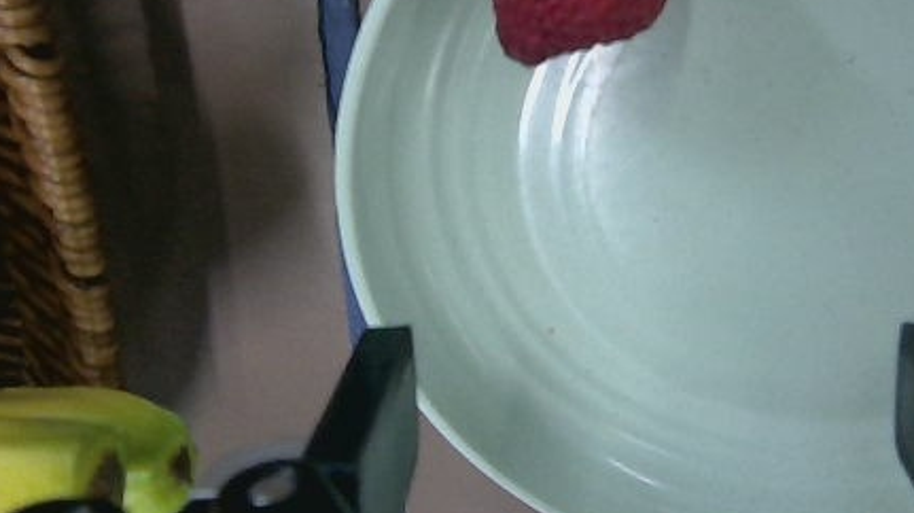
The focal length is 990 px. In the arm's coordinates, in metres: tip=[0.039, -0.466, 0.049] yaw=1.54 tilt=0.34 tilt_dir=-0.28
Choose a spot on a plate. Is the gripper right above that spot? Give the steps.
Plate: at (908, 143)
Where the gripper would land: (665, 192)
Error right in the image ~ 0.047 m
Error up in the image ~ 0.012 m
Image right, in the arm's axes = (cos(yaw), sin(yaw)) = (cos(1.54), sin(1.54)) = (0.031, 1.000)
Image up, in the arm's axes = (-sin(yaw), cos(yaw)) = (-1.000, 0.031)
Move = error right * image right + error up * image up = 0.047 * (0.031, 1.000) + 0.012 * (-1.000, 0.031) = (-0.011, 0.047) m
Goal = tip + move = (0.039, -0.466) + (-0.011, 0.047) = (0.028, -0.419) m
Length of the move = sqrt((-0.011)**2 + 0.047**2) = 0.048 m
Lined up (within 0.02 m)? 0.048 >= 0.02, so no
